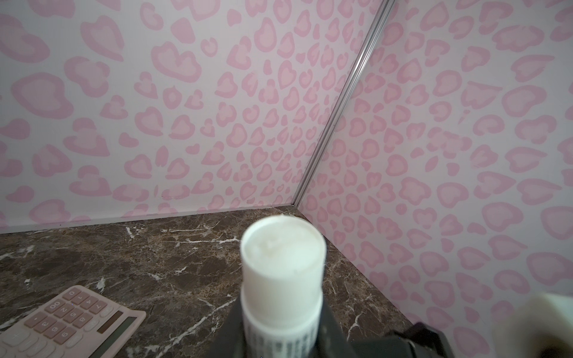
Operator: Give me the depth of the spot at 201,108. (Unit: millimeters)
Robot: 521 millimeters
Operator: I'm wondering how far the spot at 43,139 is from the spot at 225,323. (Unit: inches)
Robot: 21.0 inches
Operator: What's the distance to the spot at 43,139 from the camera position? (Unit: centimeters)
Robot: 37.2 centimeters
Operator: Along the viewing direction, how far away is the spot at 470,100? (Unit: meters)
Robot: 0.571 meters
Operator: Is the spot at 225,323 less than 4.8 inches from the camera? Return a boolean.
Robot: true
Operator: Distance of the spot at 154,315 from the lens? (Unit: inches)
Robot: 13.9 inches
